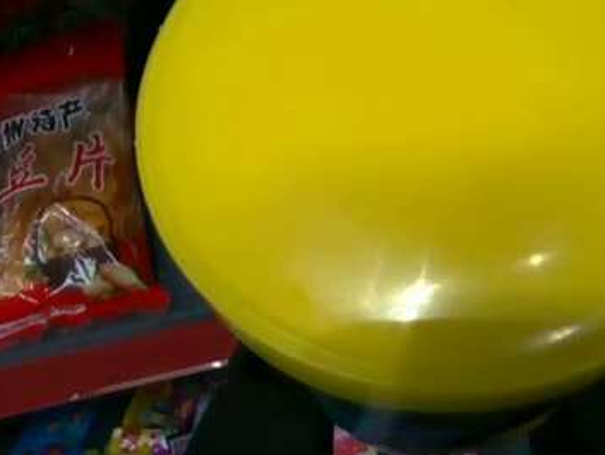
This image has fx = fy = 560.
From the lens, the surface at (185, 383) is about 88cm away.
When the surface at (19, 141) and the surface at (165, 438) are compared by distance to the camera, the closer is the surface at (19, 141).
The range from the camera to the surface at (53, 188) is 46cm.
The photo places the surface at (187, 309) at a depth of 43cm.
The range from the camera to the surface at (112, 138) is 49cm.
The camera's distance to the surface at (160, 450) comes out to 79cm.
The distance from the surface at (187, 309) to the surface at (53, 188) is 14cm.
